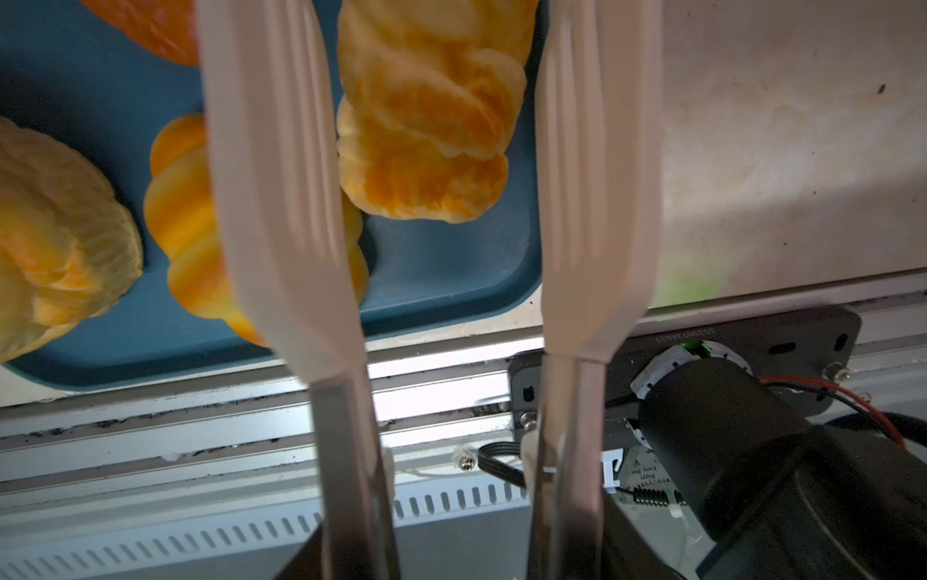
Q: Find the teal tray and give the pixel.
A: (441, 281)
